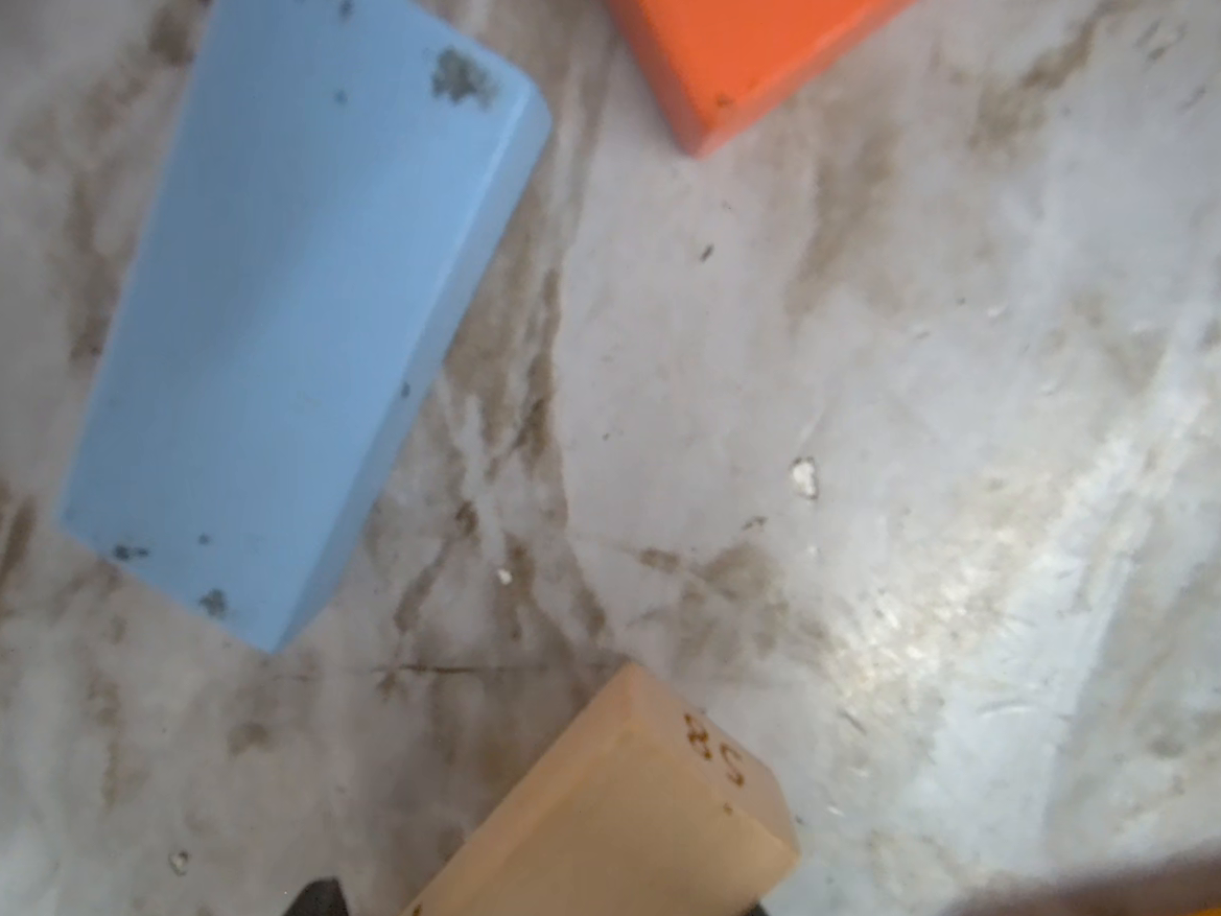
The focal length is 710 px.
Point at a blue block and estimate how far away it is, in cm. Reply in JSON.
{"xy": [361, 136], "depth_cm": 6.4}
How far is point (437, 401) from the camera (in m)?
0.084
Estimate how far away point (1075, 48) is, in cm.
6.6
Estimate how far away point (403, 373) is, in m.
0.069
